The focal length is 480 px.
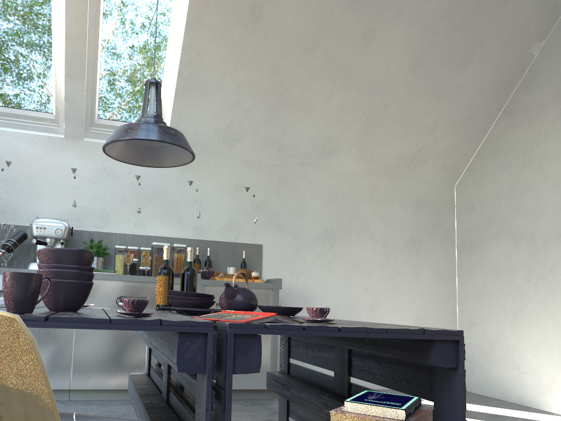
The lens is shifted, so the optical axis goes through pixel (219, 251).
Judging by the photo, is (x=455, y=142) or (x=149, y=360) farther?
(x=455, y=142)

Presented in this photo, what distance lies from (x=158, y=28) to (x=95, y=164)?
4.52ft

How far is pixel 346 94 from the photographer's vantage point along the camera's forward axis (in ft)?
15.5

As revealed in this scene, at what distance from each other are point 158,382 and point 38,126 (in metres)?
3.29

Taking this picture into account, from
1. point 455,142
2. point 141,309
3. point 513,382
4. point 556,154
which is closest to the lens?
point 141,309

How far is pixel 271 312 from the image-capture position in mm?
2324

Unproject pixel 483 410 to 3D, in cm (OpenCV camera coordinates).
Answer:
(232, 142, 428)

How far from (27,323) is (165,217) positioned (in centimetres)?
363

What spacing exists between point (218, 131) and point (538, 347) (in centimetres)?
367

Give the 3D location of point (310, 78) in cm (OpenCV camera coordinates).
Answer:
(86, -164, 455)

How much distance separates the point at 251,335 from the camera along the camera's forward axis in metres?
1.34

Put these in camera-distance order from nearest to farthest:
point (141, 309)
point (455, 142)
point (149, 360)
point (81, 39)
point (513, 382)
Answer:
1. point (141, 309)
2. point (149, 360)
3. point (81, 39)
4. point (513, 382)
5. point (455, 142)

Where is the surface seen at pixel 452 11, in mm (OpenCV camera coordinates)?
(2111, -2160, 4322)

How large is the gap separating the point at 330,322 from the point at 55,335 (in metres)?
2.76

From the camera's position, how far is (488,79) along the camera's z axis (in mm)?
4830

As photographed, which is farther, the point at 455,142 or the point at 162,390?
the point at 455,142

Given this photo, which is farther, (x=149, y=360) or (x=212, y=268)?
(x=212, y=268)

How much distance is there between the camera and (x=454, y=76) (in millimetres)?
4753

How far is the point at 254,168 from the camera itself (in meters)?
5.07

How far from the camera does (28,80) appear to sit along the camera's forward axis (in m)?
4.37

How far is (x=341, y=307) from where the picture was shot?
17.0 feet

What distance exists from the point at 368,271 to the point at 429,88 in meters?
1.97

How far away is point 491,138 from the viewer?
17.1 ft
